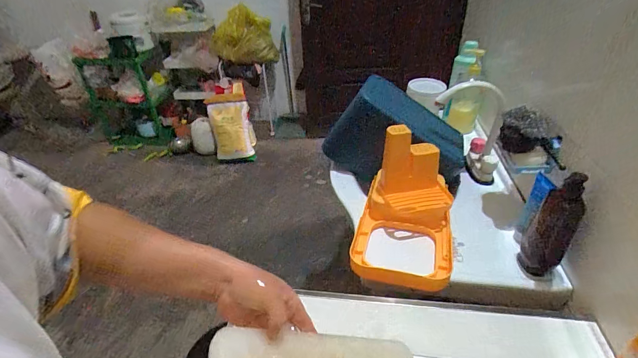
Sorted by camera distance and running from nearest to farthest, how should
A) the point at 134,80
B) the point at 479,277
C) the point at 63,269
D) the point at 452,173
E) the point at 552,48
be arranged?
the point at 63,269
the point at 479,277
the point at 452,173
the point at 552,48
the point at 134,80

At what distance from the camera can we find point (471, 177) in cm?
88.5

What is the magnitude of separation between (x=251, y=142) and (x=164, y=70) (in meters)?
0.933

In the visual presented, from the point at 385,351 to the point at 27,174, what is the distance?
45.0cm

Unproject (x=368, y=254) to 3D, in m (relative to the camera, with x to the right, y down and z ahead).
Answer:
(0.107, 0.164, 0.728)

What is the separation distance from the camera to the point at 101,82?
93.05 inches

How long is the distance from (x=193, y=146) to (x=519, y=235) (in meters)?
2.259

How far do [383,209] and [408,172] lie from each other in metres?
0.110

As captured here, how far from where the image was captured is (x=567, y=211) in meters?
0.559

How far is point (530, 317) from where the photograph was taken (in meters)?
0.553

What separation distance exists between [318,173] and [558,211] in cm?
174.0

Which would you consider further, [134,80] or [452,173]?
[134,80]

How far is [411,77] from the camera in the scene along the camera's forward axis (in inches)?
44.78

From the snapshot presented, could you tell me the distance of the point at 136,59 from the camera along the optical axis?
2172 mm

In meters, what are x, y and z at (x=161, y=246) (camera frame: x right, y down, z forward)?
(-0.189, 0.081, 0.400)

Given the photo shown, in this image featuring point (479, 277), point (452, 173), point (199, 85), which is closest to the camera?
point (479, 277)

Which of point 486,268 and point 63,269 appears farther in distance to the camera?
point 486,268

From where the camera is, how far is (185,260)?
0.395 meters

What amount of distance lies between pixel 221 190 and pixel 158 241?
1936 mm

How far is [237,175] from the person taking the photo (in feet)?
7.607

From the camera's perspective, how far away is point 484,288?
0.638m

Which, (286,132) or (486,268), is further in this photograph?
(286,132)

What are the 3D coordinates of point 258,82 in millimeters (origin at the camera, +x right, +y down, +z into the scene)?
(-441, -702, 2440)
